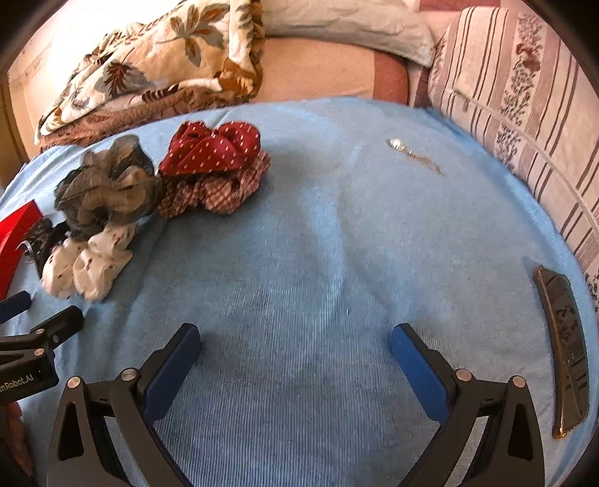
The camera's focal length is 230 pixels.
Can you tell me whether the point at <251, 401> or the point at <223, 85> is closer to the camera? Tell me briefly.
That's the point at <251, 401>.
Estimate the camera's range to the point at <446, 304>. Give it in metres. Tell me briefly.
The point at <446, 304> sits about 0.121 m away.
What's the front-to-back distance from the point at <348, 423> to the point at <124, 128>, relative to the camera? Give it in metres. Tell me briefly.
By about 0.264 m.
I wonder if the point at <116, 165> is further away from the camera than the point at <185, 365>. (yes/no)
Yes
